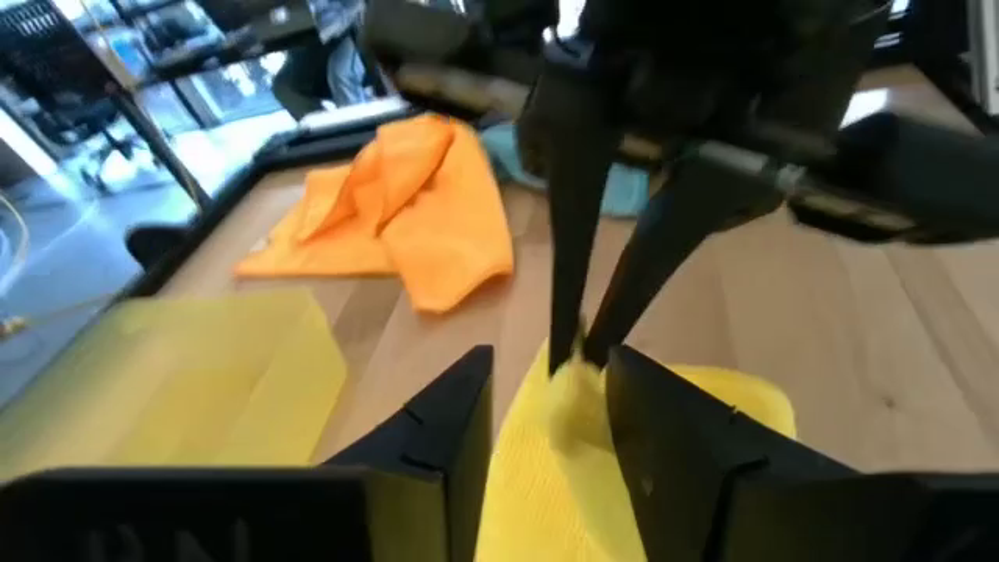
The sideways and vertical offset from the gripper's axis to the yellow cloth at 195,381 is 25.1 cm to the left and 14.8 cm down.
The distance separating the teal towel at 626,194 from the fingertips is 30.9 cm.
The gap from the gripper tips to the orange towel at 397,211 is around 39.0 cm.
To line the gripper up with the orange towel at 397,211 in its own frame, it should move 11.2 cm to the left and 4.1 cm down.
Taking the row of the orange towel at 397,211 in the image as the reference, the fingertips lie below it.
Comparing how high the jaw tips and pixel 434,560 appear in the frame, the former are higher.
